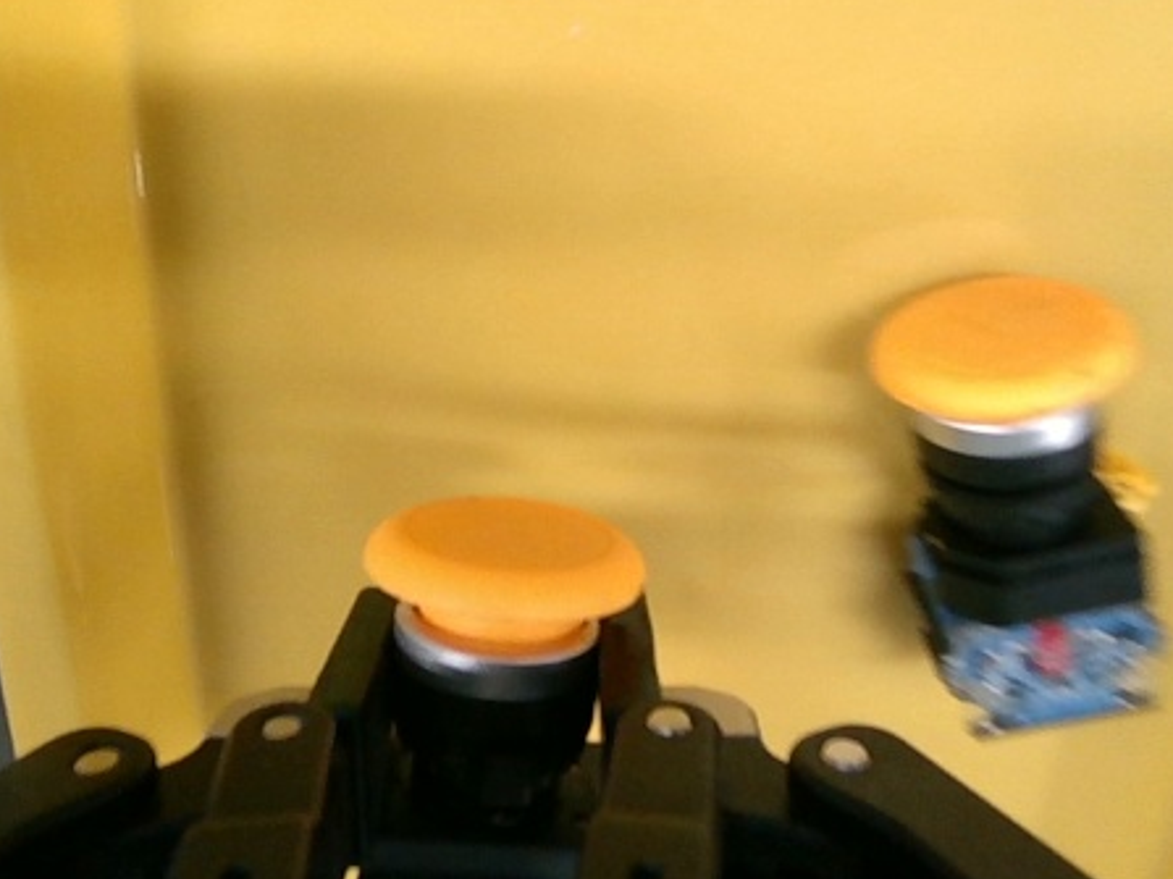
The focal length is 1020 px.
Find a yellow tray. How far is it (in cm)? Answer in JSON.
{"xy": [442, 82], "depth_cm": 17.3}
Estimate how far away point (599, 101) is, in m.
0.173
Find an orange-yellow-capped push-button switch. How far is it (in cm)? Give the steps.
Location: (505, 575)
Edges: (371, 575), (644, 575)
Apparent size = 644 − 371 = 273 px
Actual size ≈ 3.7 cm
Distance from the camera = focal length × actual size ÷ apparent size = 1020 × 3.7 ÷ 273 = 13.8 cm
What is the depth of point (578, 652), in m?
0.133
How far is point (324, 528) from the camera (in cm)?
20.6
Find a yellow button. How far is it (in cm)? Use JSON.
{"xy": [990, 350], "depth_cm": 16.2}
